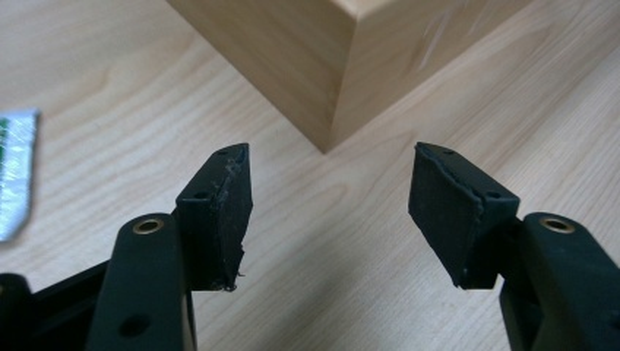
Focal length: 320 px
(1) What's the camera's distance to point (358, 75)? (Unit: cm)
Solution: 11.7
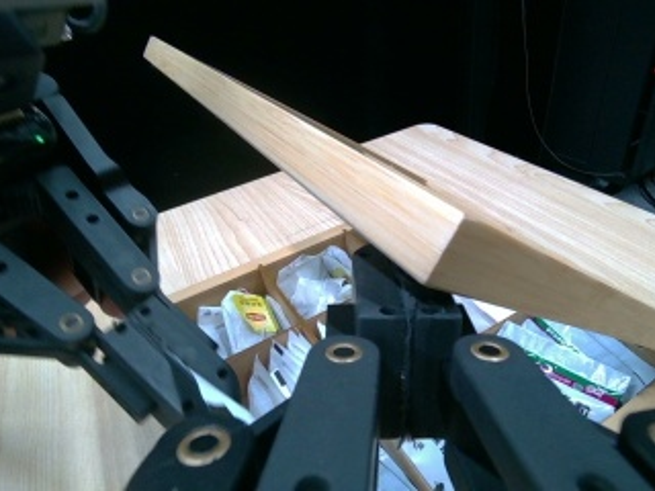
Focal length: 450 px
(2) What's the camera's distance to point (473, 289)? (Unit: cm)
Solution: 7.5
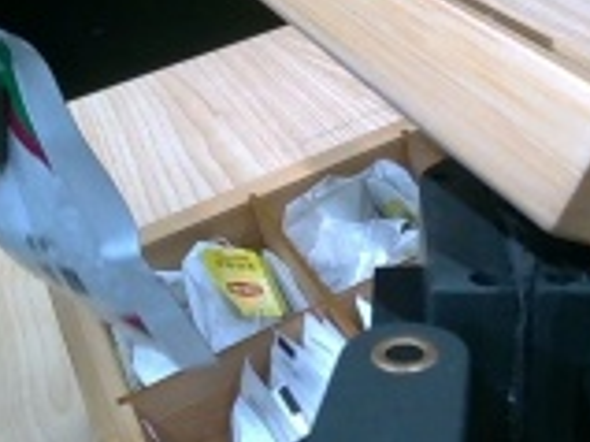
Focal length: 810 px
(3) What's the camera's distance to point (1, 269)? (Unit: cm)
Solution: 44.0
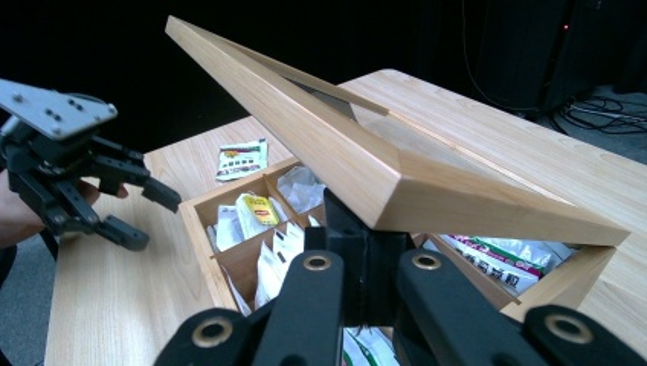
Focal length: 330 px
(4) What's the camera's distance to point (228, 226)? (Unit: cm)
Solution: 28.2
